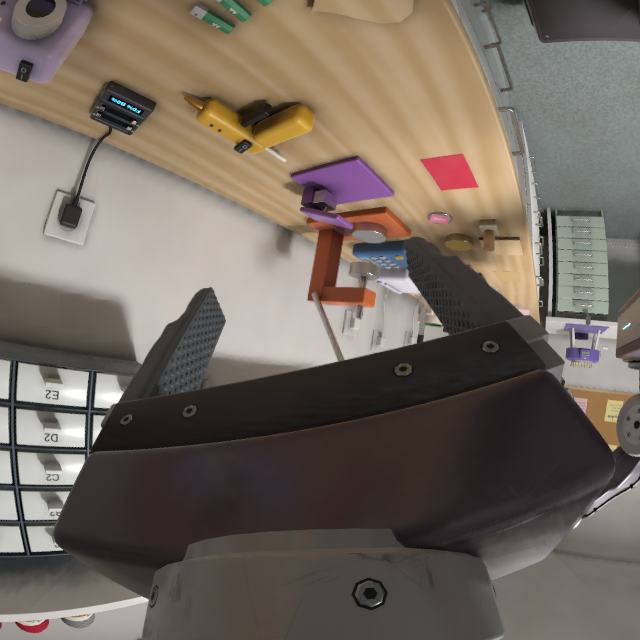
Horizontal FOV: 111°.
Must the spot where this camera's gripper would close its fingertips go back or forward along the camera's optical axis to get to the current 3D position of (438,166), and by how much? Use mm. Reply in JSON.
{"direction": "forward", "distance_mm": 276}

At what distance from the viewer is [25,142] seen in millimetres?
364

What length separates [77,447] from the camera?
39.0 centimetres

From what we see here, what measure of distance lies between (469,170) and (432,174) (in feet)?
0.21

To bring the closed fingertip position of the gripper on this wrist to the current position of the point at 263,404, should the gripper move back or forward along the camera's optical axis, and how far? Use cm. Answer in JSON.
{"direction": "back", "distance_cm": 11.4}

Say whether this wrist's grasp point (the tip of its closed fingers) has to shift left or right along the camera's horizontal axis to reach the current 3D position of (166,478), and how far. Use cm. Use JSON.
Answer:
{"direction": "left", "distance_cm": 2.5}

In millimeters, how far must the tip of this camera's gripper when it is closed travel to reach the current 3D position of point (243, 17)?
282

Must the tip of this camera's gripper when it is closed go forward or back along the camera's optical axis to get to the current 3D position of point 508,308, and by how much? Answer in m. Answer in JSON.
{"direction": "back", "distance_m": 0.090}

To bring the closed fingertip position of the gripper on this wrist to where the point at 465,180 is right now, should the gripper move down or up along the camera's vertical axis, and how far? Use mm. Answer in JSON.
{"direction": "up", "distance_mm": 209}

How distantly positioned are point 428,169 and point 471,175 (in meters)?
0.07

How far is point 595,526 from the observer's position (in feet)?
4.78

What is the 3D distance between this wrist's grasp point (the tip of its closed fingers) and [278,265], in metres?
0.73

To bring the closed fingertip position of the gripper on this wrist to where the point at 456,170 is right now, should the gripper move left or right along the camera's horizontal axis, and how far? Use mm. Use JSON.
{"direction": "right", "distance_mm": 222}

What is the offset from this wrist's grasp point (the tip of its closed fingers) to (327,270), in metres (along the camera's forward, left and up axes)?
(0.587, -0.023, 0.094)

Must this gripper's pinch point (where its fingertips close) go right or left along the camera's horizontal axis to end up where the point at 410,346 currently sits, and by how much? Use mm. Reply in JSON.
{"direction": "right", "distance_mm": 26}

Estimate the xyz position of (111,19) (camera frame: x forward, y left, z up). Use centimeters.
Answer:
(20.5, 23.2, 33.4)

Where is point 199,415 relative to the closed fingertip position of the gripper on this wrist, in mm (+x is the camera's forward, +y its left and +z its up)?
(-113, 23, -44)

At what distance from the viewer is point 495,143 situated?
365mm

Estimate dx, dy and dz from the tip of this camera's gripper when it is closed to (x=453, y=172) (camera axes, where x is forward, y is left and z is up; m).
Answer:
(0.281, -0.220, 0.215)

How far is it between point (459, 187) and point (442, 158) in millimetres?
90
